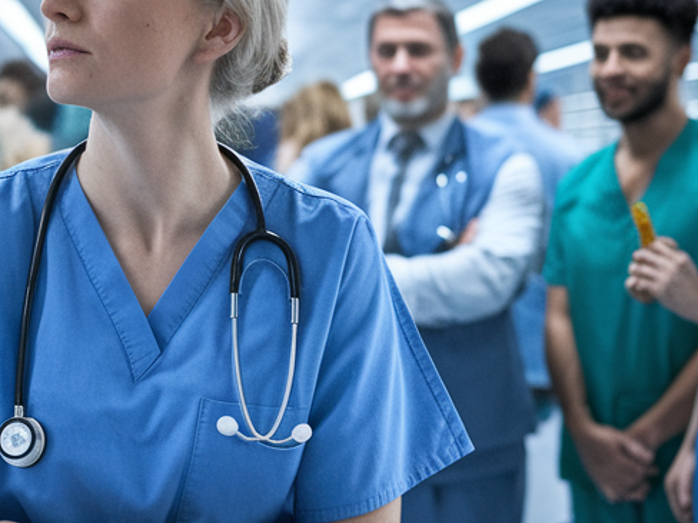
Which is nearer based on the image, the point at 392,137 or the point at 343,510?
the point at 343,510

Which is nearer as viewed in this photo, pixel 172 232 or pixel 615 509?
pixel 172 232

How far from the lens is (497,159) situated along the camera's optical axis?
2.39 meters

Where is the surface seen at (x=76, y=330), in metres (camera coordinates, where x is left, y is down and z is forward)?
(0.31, 0.08, 1.07)

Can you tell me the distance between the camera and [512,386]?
232 centimetres

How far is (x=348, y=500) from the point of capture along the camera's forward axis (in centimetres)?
113

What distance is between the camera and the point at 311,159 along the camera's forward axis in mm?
2595

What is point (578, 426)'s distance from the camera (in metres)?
2.33

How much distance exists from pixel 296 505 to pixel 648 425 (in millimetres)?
1297

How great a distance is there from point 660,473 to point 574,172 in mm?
718

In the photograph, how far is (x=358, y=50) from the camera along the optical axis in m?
10.6

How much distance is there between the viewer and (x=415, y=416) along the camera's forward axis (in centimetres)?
122

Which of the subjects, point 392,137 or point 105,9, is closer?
point 105,9

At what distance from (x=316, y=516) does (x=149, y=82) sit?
54cm

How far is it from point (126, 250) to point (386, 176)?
135 centimetres

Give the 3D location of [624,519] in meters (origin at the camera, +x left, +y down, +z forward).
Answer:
(-0.58, 0.57, 2.37)

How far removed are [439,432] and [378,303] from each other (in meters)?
0.17

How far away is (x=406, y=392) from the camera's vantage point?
1.22 m

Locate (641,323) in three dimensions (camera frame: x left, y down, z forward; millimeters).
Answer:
(-606, 132, 2309)

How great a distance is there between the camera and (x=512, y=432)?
91.1 inches

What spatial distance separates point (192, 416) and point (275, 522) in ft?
0.55
